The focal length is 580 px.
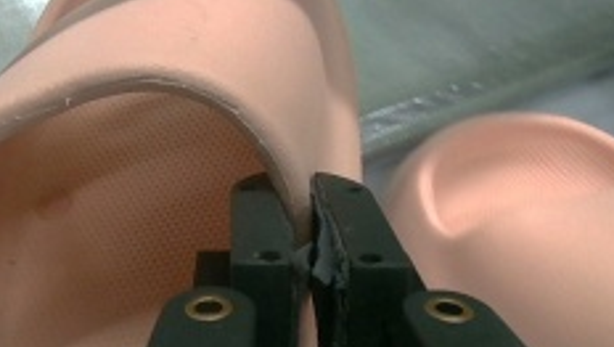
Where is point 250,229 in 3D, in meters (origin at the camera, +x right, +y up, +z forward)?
(-0.009, -0.009, 0.092)

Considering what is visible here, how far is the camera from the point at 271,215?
98mm

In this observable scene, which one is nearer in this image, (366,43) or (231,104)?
(231,104)

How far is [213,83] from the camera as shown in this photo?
10.1cm

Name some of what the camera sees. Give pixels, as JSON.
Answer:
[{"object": "held sandal", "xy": [136, 165]}]

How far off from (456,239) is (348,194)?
7.3 cm

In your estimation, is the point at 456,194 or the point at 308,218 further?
the point at 456,194

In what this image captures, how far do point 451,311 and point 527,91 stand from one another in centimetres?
22.1

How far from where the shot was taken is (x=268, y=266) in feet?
0.27

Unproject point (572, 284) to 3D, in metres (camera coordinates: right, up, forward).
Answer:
(0.063, -0.027, 0.139)

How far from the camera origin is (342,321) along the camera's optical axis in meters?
0.08

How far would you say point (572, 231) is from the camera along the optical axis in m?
0.15

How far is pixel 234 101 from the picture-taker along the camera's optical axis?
0.10m

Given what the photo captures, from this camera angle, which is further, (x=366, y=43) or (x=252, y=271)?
(x=366, y=43)

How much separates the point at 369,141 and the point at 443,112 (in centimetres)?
4.0

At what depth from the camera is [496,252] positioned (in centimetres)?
15.6

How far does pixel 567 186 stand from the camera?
0.684 feet
